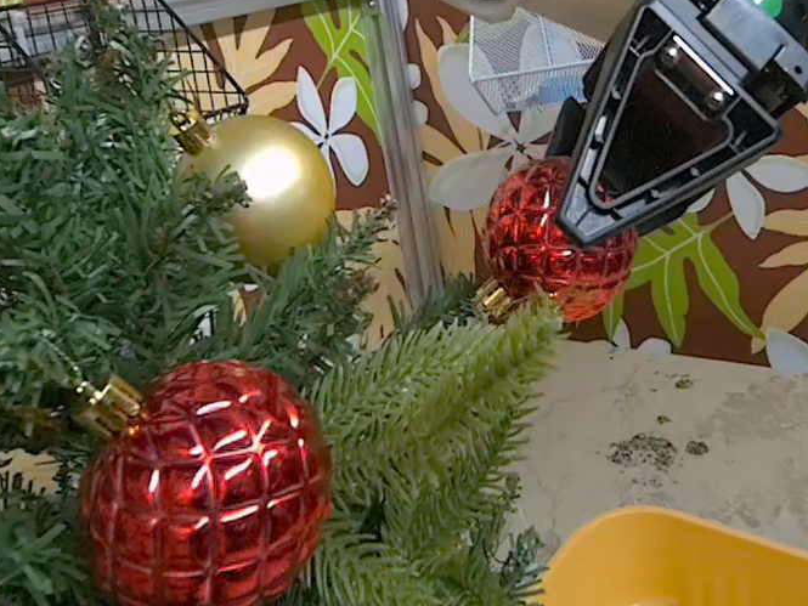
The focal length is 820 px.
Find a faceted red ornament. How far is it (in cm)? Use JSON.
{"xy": [205, 493], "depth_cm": 16.9}
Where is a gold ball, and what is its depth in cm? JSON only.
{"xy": [263, 149], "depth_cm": 28.0}
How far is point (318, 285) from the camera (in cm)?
27.5
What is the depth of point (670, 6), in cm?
28.0
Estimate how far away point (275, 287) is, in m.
0.273
